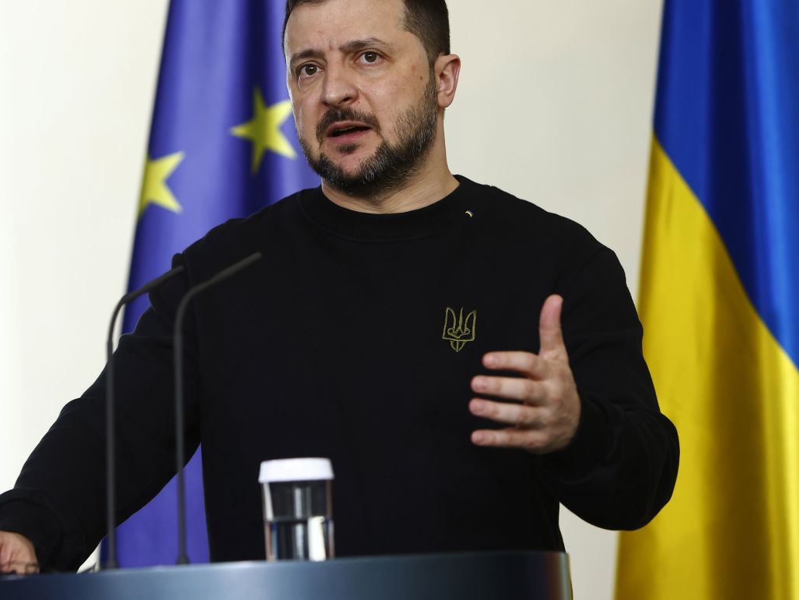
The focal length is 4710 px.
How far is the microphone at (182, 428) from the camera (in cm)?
402.2
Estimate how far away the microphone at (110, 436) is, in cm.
402.7
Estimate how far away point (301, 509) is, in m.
4.020
